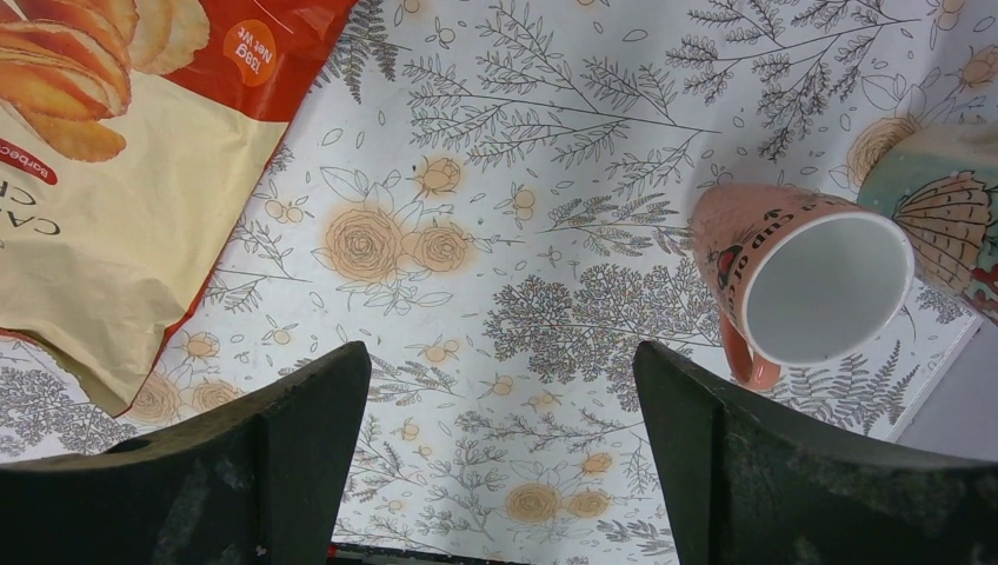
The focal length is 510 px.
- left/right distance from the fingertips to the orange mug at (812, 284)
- Right 14.5 cm
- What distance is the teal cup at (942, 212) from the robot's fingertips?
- 21.2 cm
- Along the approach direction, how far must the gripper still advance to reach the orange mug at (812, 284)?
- 7.1 cm
